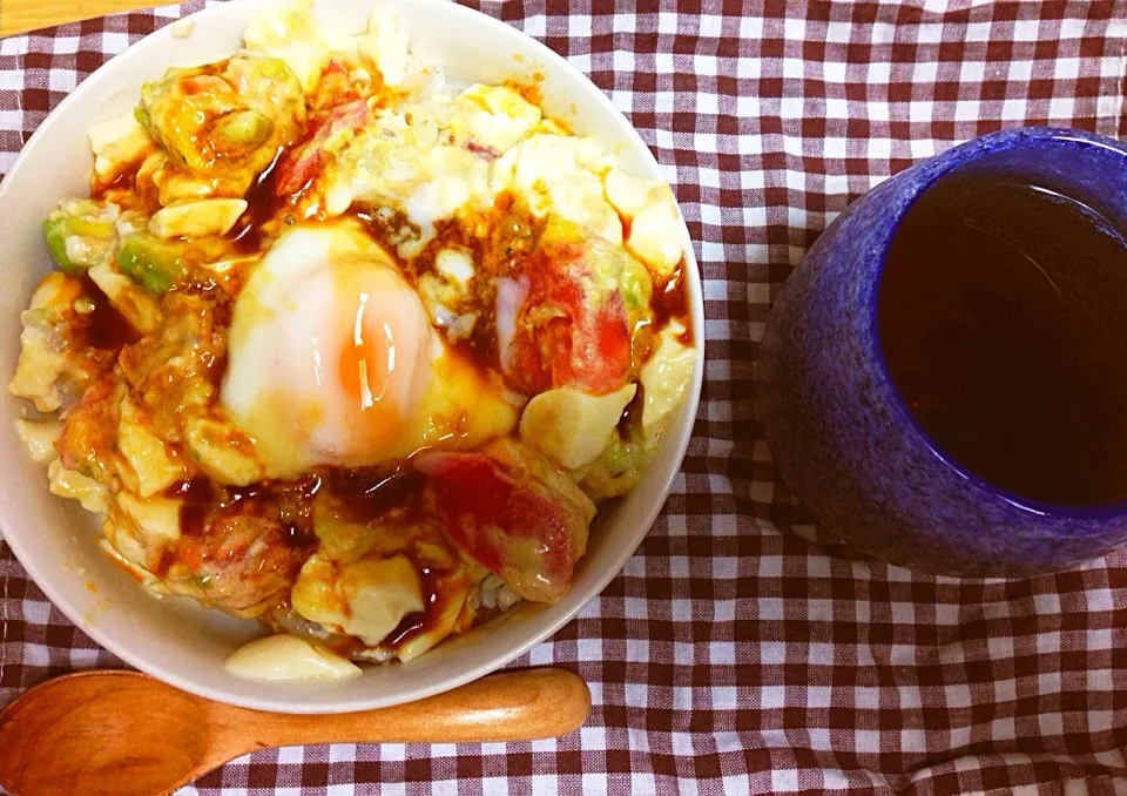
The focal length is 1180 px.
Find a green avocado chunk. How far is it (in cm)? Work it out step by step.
Pixel: (150, 262)
Edge pixels: (121, 247), (180, 275)
Span in pixels = sqrt((180 - 121)^2 + (275 - 247)^2) = 65 px
Physical span ≈ 1.5 cm
Distance from the camera = focal length * physical span / span in pixels = 1180 * 1.5 / 65 = 27.2 cm
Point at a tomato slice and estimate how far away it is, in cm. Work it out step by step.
Pixel: (512, 515)
Edge pixels: (423, 454), (573, 569)
Span in pixels = sqrt((573 - 423)^2 + (569 - 454)^2) = 189 px
Physical span ≈ 4.2 cm
Distance from the camera = focal length * physical span / span in pixels = 1180 * 4.2 / 189 = 26.2 cm
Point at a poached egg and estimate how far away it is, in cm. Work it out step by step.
Pixel: (348, 362)
Edge pixels: (240, 294), (479, 444)
Span in pixels = sqrt((479 - 240)^2 + (444 - 294)^2) = 282 px
Physical span ≈ 6.3 cm
Distance from the camera = focal length * physical span / span in pixels = 1180 * 6.3 / 282 = 26.4 cm
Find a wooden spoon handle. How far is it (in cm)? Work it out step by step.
Pixel: (429, 717)
Edge pixels: (221, 732), (587, 700)
Span in pixels = sqrt((587 - 221)^2 + (732 - 700)^2) = 367 px
Physical span ≈ 9.6 cm
Distance from the camera = focal length * physical span / span in pixels = 1180 * 9.6 / 367 = 30.9 cm
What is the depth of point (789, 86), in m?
0.328
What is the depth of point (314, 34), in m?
0.281
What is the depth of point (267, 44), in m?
0.277
